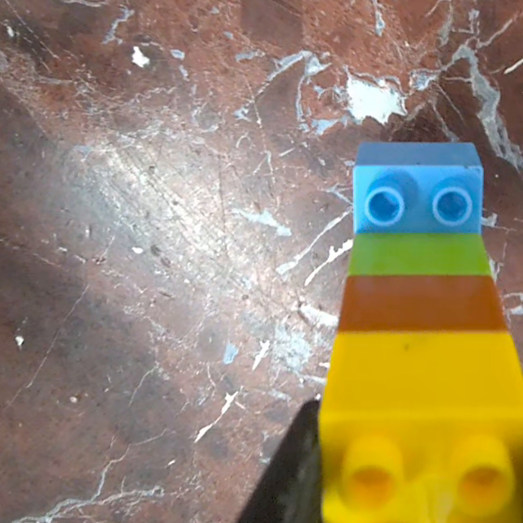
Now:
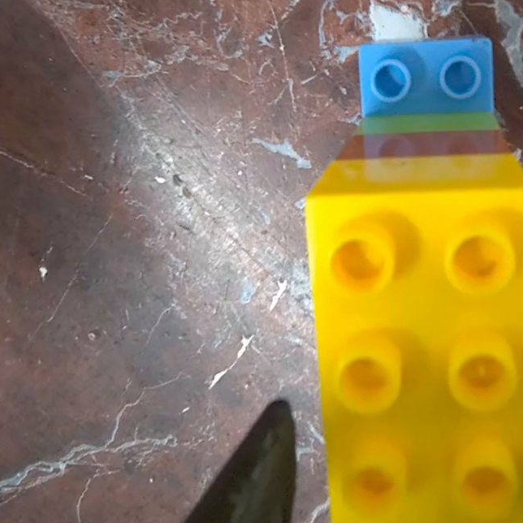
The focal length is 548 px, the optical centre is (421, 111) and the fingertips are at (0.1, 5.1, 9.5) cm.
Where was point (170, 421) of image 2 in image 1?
[157, 474]
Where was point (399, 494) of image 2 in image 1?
out of view
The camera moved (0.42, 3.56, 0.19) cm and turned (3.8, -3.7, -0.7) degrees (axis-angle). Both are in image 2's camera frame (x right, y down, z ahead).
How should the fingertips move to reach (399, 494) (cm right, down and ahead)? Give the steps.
Same point in image 1: out of view, so can't triangulate
Depth by eye ≈ 8.0 cm
Right of the camera ≈ -0.3 cm
Down from the camera ≈ 5.2 cm
From the fingertips = (right, down, depth) - fingertips = (-0.3, 5.2, 8.0) - (0.1, 5.1, 9.5) = (-0.4, 0.1, -1.5) cm
Would the fingertips close on that exact spot? yes
